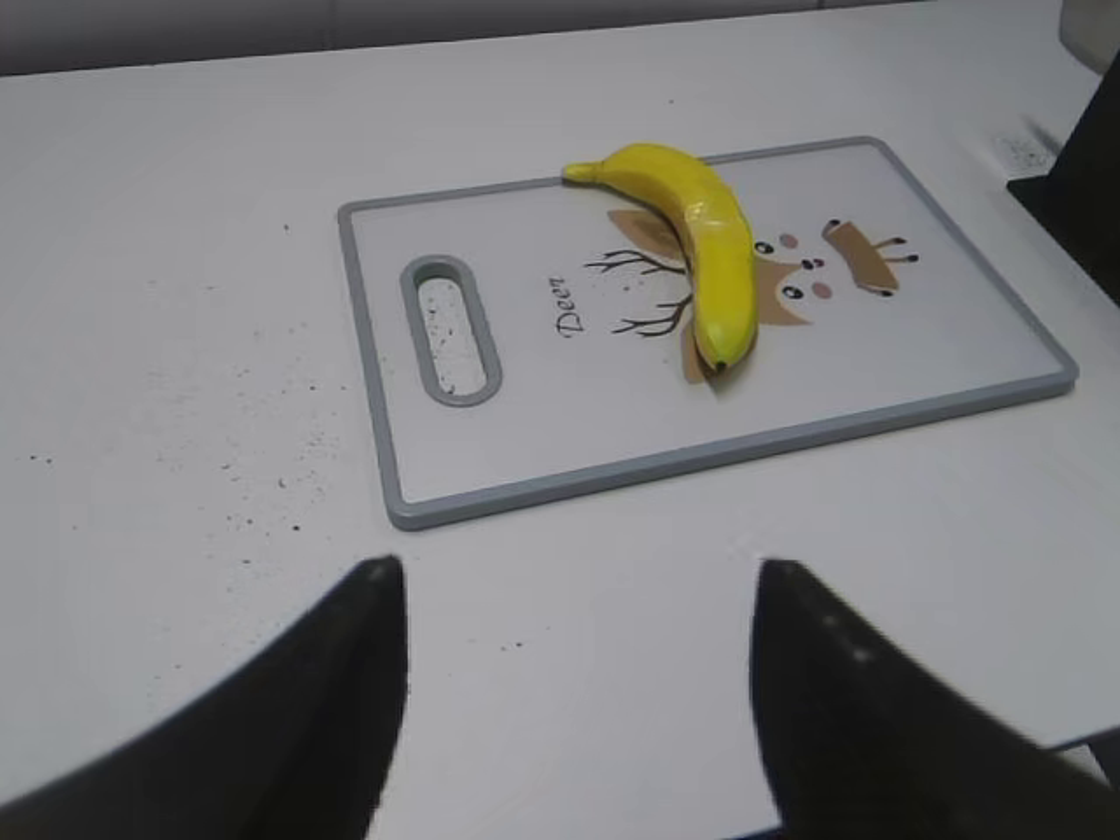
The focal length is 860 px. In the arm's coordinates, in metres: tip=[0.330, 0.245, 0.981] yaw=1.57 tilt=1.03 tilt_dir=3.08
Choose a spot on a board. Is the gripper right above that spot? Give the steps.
Board: pixel (527, 475)
Going straight down, the gripper lands: below the picture
Error right in the picture ≈ 0.003 m
Error up in the picture ≈ 0.172 m
Picture right, in the arm's axes = (cos(yaw), sin(yaw)) = (cos(1.57), sin(1.57)) = (0.001, 1.000)
Picture up, in the arm's axes = (-sin(yaw), cos(yaw)) = (-1.000, 0.001)
Move = error right * picture right + error up * picture up = 0.003 * (0.001, 1.000) + 0.172 * (-1.000, 0.001) = (-0.172, 0.003) m
Goal = tip + move = (0.330, 0.245) + (-0.172, 0.003) = (0.158, 0.248) m
Distance to move = sqrt((-0.172)^2 + 0.003^2) = 0.172 m
Lined up (within 0.02 m)? 0.172 >= 0.02, so no
